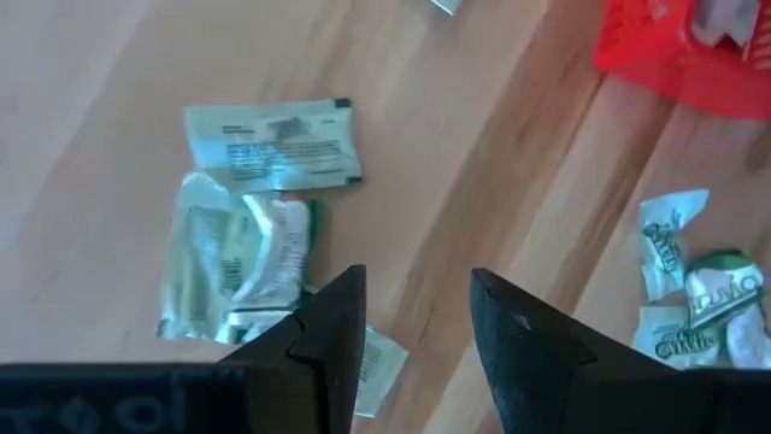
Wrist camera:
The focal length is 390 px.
Prompt: If this photo were flipped top-to-bottom, on which side would the green-labelled packet located at <724, 282> appear, left or right?
A) right
B) left
Response: A

Prompt: If I slice the image with a vertical cut through the gripper, which piece, left or right, would contain the green-labelled packet located at <724, 282>?
A) left
B) right
Response: B

